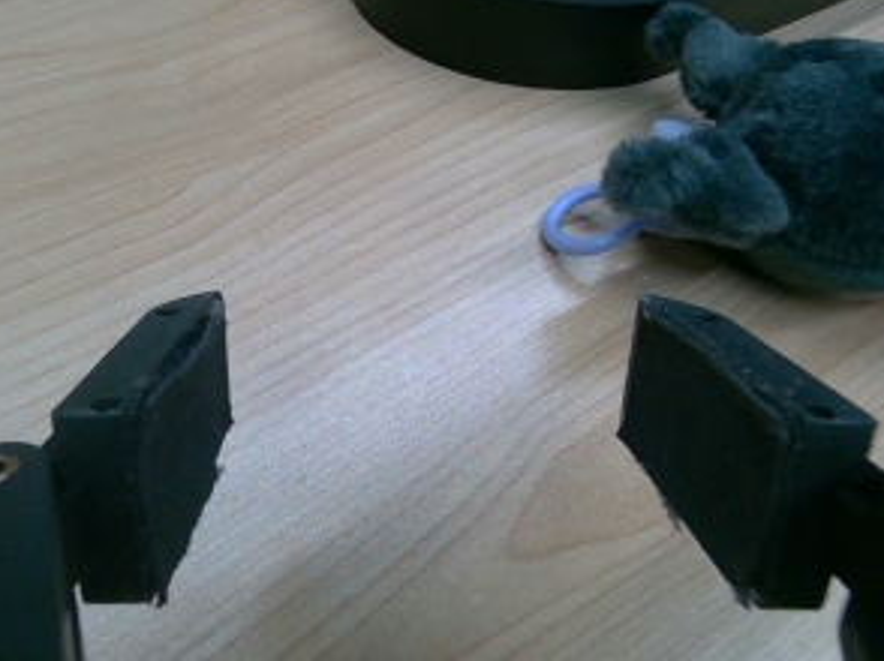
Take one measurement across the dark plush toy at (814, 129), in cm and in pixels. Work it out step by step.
True size ≈ 5.8 cm
Edge pixels: (785, 280), (831, 41)
Size in pixels = √((831 − 785)² + (280 − 41)²) = 243 px
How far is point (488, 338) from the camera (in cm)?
15.7
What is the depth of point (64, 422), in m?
0.068
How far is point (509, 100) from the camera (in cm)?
21.6
